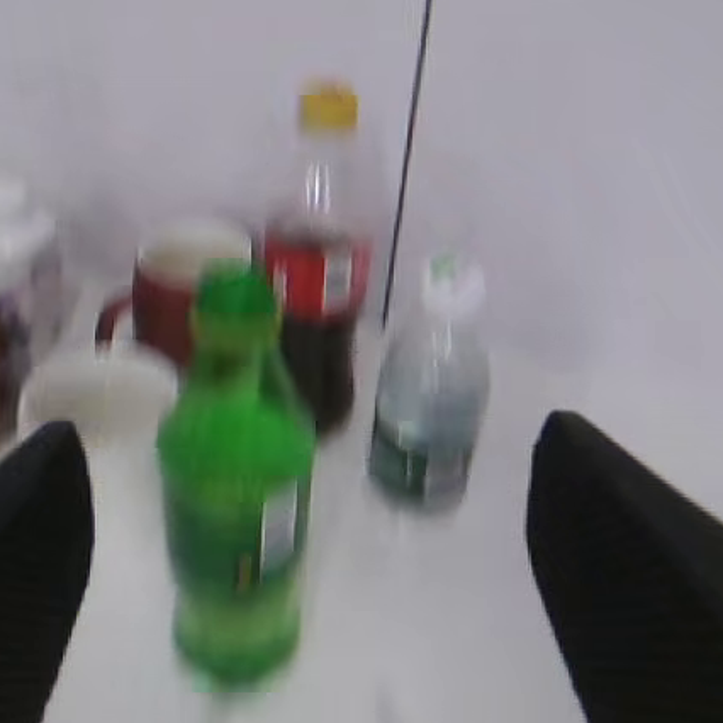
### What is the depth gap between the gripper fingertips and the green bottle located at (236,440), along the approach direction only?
It's 18 centimeters.

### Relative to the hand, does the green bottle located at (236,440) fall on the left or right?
Should be left.

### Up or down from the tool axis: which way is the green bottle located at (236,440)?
You'd move down.

